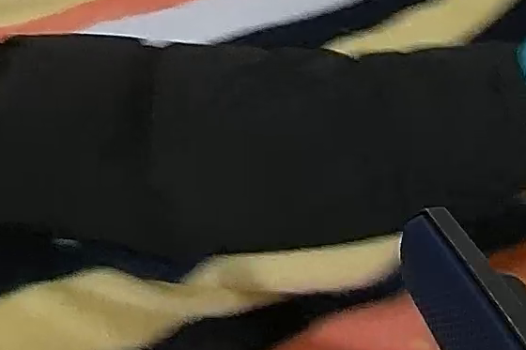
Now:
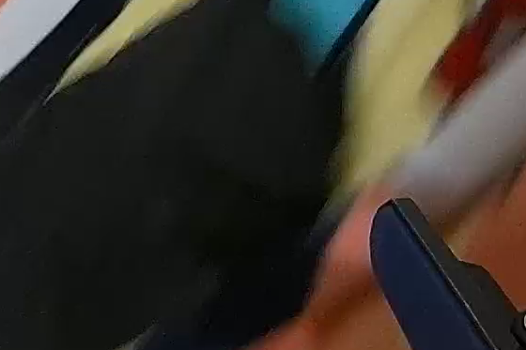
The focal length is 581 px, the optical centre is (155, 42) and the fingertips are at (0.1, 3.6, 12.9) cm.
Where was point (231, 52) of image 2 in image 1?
[500, 92]
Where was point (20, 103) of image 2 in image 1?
[305, 48]
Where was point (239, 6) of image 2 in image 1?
[505, 64]
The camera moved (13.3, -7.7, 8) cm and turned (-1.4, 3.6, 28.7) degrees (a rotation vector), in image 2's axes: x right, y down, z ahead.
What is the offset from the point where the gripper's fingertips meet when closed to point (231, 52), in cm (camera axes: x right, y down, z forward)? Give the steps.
In image 1: (500, 92)
Lens distortion: too large to triangulate
Estimated depth ≈ 20.6 cm
Right of the camera = (x − centre x) × depth / focal length = (231 − 155) × 20.6 / 581 = 2.7 cm
Down from the camera = (y − centre y) × depth / focal length = (52 − 42) × 20.6 / 581 = 0.4 cm
Offset = (right, down, depth) − fingertips = (2.7, 0.4, 20.6) − (0.1, 3.6, 12.9) = (2.6, -3.2, 7.7) cm
Is that point where the fingertips would close? no
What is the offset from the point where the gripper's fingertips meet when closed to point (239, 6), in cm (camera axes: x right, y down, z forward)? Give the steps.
In image 1: (505, 64)
Lens distortion: too large to triangulate
Estimated depth ≈ 22.1 cm
Right of the camera = (x − centre x) × depth / focal length = (239 − 155) × 22.1 / 581 = 3.2 cm
Down from the camera = (y − centre y) × depth / focal length = (6 − 42) × 22.1 / 581 = -1.4 cm
Offset = (right, down, depth) − fingertips = (3.2, -1.4, 22.1) − (0.1, 3.6, 12.9) = (3.1, -5.0, 9.2) cm
Is that point where the fingertips would close? no
